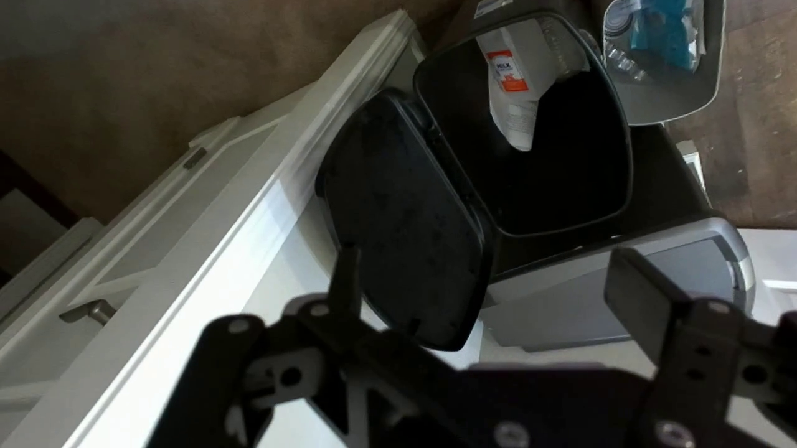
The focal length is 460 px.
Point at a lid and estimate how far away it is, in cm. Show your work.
Pixel: (400, 215)
Opposite edges: (346, 122), (468, 334)
Span in pixels = sqrt((468 - 346)**2 + (334 - 122)**2) = 245 px
Actual span ~ 40.4 cm
Distance = focal length * actual span / span in pixels = 460 * 40.4 / 245 = 75.9 cm
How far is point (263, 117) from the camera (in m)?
1.380
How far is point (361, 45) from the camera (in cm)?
106.1
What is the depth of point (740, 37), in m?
1.053
